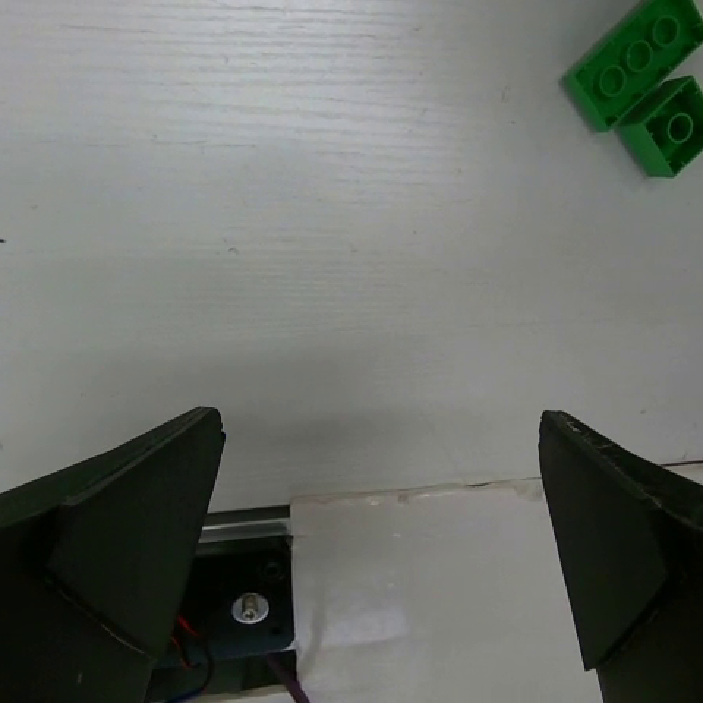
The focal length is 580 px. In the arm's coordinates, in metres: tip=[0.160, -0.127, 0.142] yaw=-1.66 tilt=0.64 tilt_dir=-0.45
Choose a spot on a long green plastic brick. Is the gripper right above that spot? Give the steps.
Long green plastic brick: at (651, 43)
Where the gripper would land: (318, 313)
Offset right in the picture: about 0.154 m
Offset up in the picture: about 0.120 m
Picture right, in the arm's axes = (cos(yaw), sin(yaw)) = (cos(-1.66), sin(-1.66)) = (-0.089, -0.996)
Picture up, in the arm's axes = (-sin(yaw), cos(yaw)) = (0.996, -0.089)
Move = offset right * picture right + offset up * picture up = 0.154 * (-0.089, -0.996) + 0.120 * (0.996, -0.089) = (0.106, -0.164) m
Goal = tip + move = (0.160, -0.127) + (0.106, -0.164) = (0.266, -0.291) m
Distance to move = sqrt(0.106^2 + (-0.164)^2) = 0.195 m
Lined up (within 0.02 m)? 0.195 >= 0.02, so no
